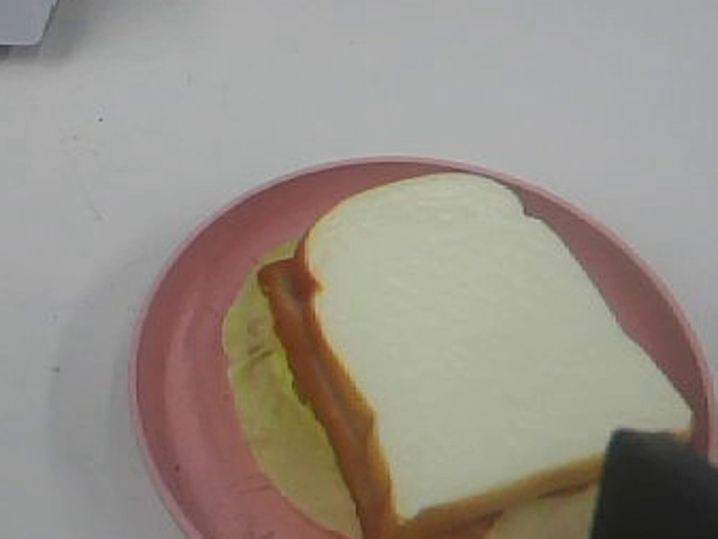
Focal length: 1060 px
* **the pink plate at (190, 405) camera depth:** 40 centimeters
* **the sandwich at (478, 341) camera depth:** 37 centimeters
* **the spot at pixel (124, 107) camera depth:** 51 centimeters
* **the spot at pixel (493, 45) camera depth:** 56 centimeters
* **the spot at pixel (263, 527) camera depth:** 37 centimeters
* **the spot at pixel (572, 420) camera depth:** 36 centimeters
